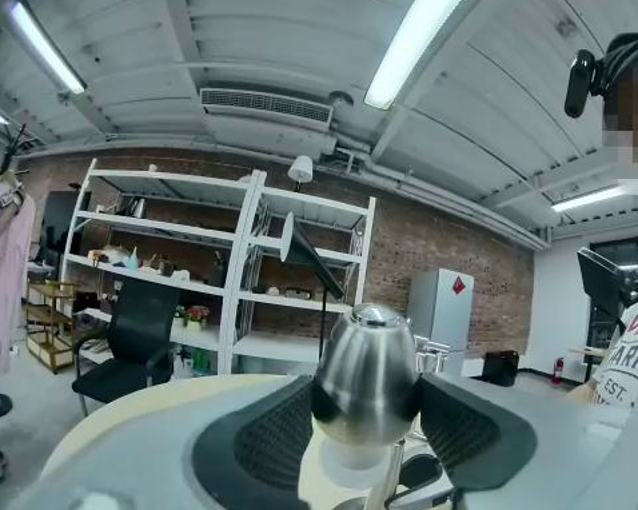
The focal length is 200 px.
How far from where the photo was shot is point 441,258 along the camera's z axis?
2.362m

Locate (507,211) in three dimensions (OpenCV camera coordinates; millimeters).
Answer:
(3005, -829, 2397)

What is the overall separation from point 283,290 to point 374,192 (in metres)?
1.582

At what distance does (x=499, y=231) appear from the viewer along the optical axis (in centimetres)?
241.6

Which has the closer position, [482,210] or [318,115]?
[318,115]

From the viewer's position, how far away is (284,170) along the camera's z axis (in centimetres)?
234.0

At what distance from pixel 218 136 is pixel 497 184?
343.8 cm

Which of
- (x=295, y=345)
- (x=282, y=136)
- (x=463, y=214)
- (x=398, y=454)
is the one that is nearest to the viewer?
(x=398, y=454)

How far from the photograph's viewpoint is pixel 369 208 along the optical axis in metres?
1.662

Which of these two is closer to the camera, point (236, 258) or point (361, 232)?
point (236, 258)

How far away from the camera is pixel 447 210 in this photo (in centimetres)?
233.7

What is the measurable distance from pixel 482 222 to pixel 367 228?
211.0cm

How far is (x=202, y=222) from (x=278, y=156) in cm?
107.2

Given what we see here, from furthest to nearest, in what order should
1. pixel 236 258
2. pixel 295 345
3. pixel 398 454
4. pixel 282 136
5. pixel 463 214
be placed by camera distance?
pixel 463 214 > pixel 282 136 > pixel 295 345 > pixel 236 258 > pixel 398 454

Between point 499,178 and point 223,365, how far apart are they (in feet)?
11.581

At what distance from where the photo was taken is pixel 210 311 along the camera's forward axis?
6.467 feet

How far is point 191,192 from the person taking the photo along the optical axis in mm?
1896

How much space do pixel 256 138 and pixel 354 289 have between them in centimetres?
192.8

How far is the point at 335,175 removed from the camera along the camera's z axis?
7.872 ft

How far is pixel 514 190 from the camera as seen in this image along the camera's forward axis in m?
1.828

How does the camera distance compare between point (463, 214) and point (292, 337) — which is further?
point (463, 214)

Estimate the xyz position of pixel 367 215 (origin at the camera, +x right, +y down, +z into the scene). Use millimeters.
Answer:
(398, -337, 1649)

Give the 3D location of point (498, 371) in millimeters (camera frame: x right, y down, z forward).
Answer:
(2522, 1653, 1854)
